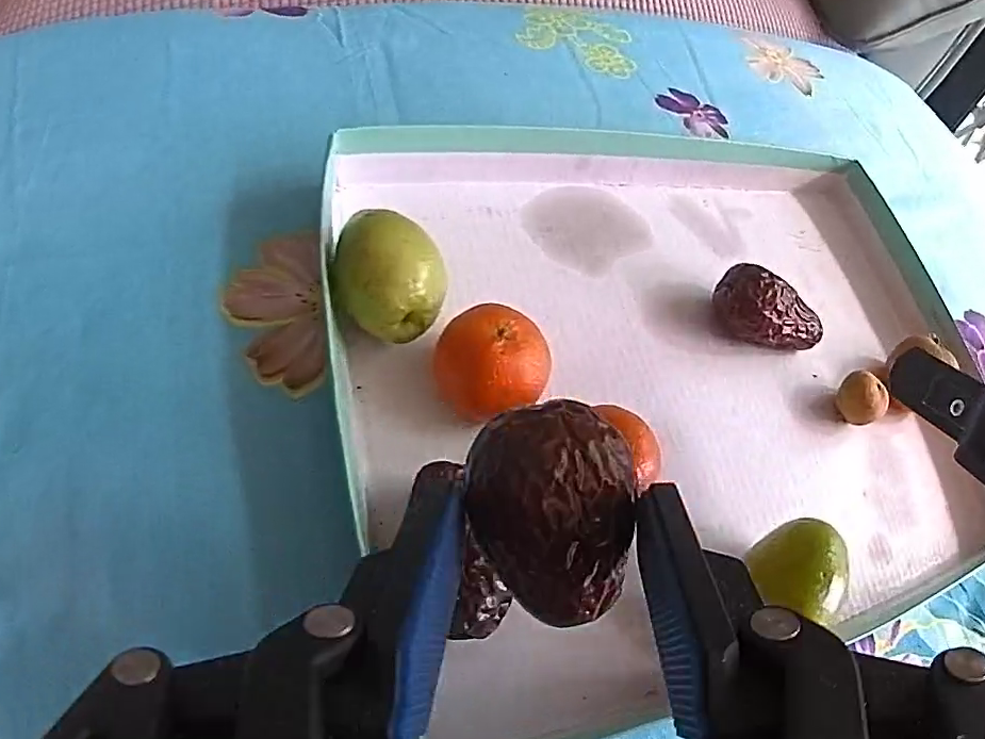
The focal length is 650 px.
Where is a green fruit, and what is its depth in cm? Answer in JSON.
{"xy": [386, 266], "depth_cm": 20.8}
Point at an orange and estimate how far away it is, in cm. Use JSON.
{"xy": [492, 352], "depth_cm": 20.6}
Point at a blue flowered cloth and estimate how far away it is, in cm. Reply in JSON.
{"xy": [7, 415], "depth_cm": 17.2}
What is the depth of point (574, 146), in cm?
28.9
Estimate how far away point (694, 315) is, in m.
0.28
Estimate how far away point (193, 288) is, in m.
0.22
